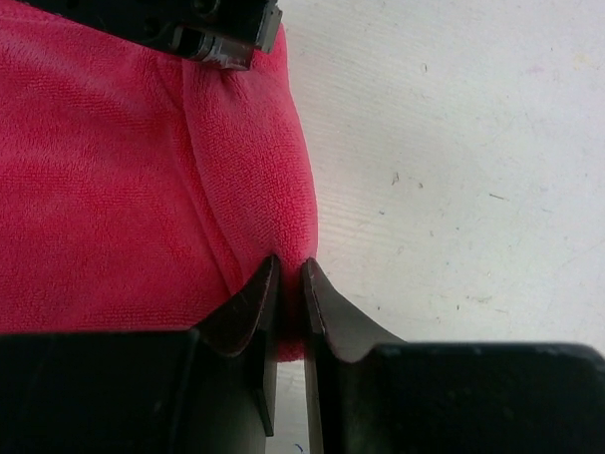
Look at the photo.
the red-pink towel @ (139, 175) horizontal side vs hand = Left
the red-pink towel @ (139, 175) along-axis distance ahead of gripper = 3.9 centimetres
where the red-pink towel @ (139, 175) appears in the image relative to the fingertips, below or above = Above
